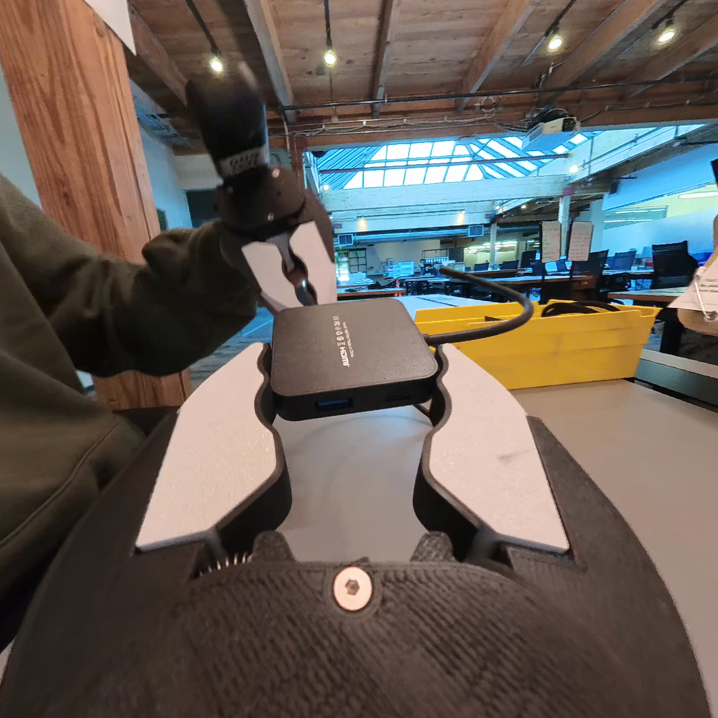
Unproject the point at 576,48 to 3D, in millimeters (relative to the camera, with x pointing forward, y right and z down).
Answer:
(4089, 2660, -3790)

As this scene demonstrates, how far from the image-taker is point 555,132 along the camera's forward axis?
4.430 metres

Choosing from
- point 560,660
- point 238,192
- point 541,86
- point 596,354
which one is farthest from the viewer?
point 541,86

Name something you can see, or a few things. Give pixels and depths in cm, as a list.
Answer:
- wooden post (66,148): 69.4 cm
- yellow bin (549,347): 44.4 cm
- switch (347,339): 12.8 cm
- grey table (632,458): 28.5 cm

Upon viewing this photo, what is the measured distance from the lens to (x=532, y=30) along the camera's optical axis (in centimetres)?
372.7

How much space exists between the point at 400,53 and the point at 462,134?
5.036 feet

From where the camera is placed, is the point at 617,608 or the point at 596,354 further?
the point at 596,354

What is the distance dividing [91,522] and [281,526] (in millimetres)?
183

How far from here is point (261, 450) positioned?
7.7 centimetres

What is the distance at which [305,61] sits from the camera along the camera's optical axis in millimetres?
3918

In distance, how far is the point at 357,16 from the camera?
131.30 inches

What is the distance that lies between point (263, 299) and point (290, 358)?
0.159 m

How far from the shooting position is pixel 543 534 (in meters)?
0.061

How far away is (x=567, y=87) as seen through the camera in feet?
14.318

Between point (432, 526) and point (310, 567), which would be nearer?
point (310, 567)

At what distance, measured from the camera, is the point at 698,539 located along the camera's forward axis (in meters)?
0.199

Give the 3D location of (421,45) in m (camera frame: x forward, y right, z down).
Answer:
(3.817, 0.708, -3.613)

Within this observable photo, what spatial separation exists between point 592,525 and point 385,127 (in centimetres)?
597.5
